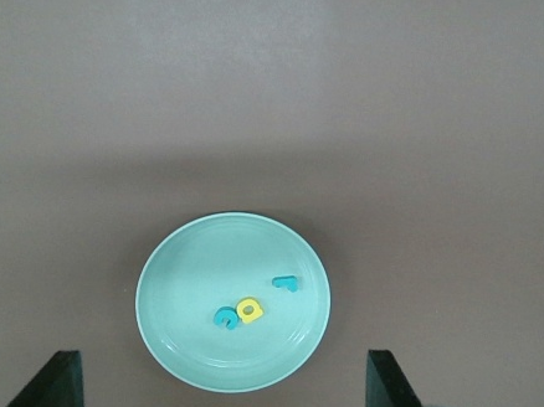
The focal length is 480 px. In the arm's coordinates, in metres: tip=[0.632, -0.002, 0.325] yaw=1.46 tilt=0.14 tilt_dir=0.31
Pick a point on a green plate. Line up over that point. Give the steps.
Green plate: at (222, 259)
Spot straight below the gripper: (226, 170)
Error right in the picture ≈ -0.007 m
Error up in the picture ≈ -0.093 m
Picture right, in the arm's axes = (cos(yaw), sin(yaw)) = (cos(1.46), sin(1.46)) = (0.111, 0.994)
Picture up, in the arm's axes = (-sin(yaw), cos(yaw)) = (-0.994, 0.111)
Move = error right × picture right + error up × picture up = -0.007 × (0.111, 0.994) + (-0.093) × (-0.994, 0.111) = (0.092, -0.017) m
Target = tip + move = (0.632, -0.002) + (0.092, -0.017) = (0.724, -0.019) m
Length of the move = √(0.092² + (-0.017)²) = 0.094 m
Lined up to begin with (within 0.02 m)? 0.094 ≥ 0.02, so no
